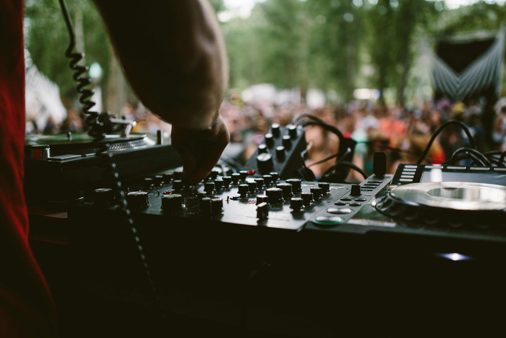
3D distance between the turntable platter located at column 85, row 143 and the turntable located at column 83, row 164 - 8 cm
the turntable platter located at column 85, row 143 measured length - 32 cm
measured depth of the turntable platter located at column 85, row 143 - 100 cm
